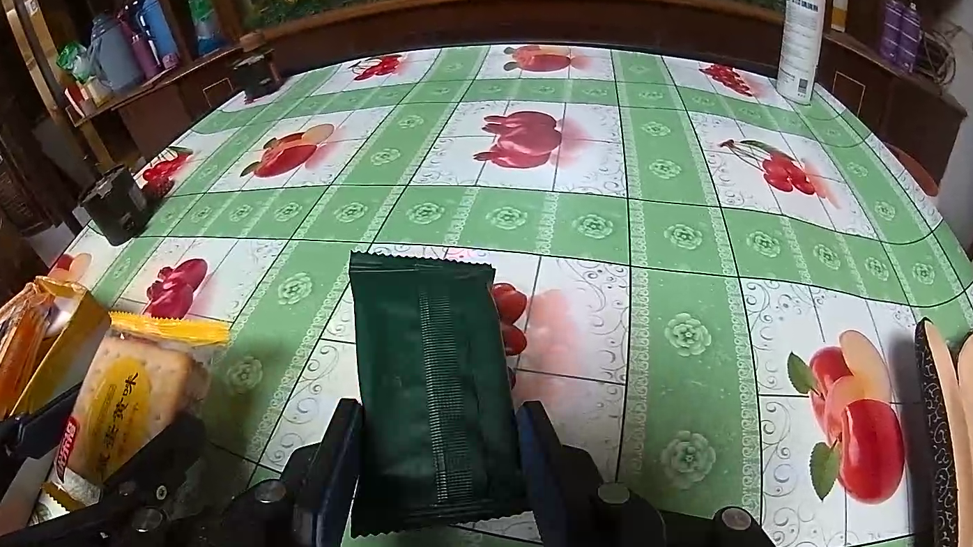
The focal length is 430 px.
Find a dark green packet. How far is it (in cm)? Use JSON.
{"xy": [441, 454], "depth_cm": 11.2}
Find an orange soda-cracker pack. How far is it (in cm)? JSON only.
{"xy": [147, 372], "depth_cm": 14.5}
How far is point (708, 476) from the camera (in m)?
0.125
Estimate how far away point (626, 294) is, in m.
0.188
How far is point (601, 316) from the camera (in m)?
0.182
